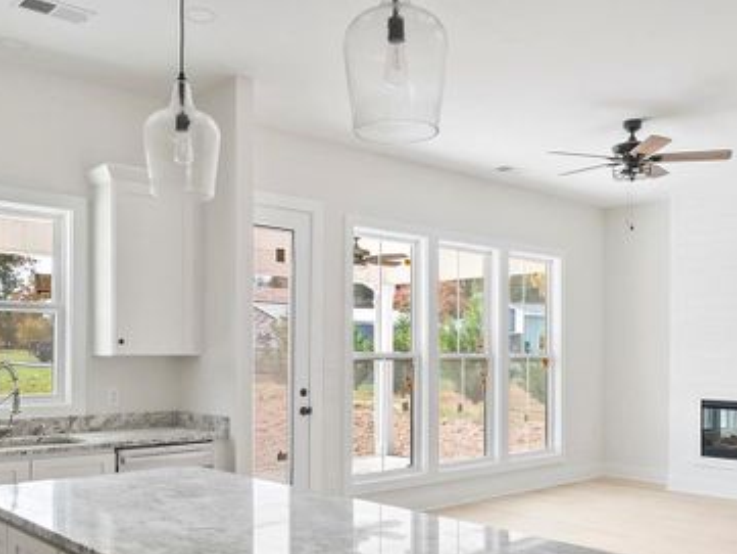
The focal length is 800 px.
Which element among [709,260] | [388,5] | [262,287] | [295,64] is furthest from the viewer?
[709,260]

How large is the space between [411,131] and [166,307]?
3186mm

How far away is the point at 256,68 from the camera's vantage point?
449 centimetres

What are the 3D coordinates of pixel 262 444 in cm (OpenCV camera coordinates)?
(-72, 116, 539)

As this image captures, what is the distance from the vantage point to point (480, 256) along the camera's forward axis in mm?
7206

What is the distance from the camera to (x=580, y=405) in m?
7.90

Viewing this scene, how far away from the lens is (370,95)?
5.56ft

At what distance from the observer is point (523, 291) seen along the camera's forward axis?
7.54 m

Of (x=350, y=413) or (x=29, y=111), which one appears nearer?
(x=29, y=111)

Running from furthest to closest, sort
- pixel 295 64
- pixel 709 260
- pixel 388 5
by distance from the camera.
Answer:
pixel 709 260
pixel 295 64
pixel 388 5

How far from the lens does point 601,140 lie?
581 cm

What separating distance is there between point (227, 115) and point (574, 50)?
193cm

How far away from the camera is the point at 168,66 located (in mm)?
4472

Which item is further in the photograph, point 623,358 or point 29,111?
point 623,358

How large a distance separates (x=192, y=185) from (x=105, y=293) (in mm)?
2316

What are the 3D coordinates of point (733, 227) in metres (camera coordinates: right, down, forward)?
(3.30, -0.42, 7.21)

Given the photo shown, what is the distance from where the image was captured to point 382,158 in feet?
20.6

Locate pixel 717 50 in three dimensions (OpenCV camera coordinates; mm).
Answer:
(1780, -1137, 4161)

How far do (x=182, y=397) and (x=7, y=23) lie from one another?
7.33 feet

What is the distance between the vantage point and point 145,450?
165 inches

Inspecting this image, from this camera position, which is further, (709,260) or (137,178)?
(709,260)

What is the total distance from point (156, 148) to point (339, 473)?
3823mm

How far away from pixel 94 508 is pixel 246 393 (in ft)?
7.30
